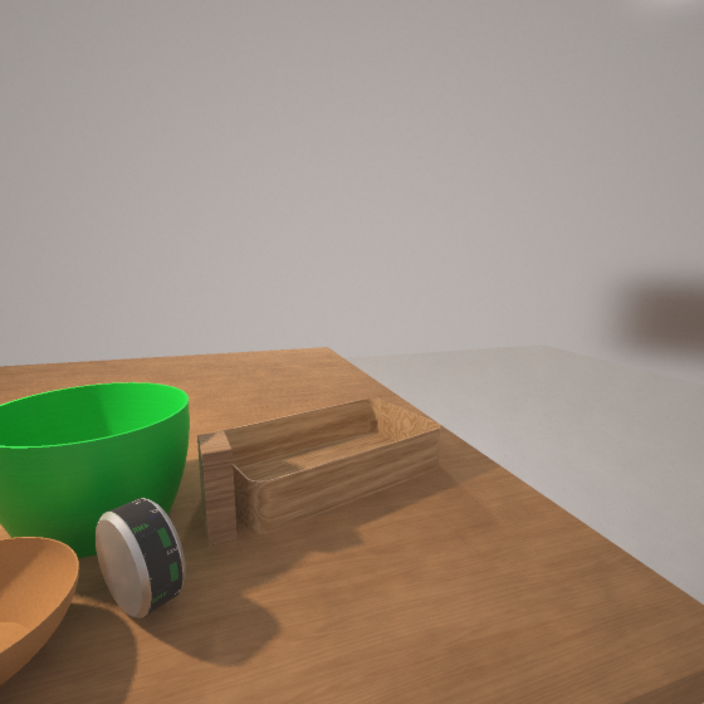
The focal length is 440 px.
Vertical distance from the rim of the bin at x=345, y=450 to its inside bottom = 57 mm
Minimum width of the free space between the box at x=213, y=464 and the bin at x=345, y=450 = 6 mm
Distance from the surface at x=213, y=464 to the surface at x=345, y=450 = 263 mm
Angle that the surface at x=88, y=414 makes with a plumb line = 6 degrees
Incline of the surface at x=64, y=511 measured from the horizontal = 79 degrees
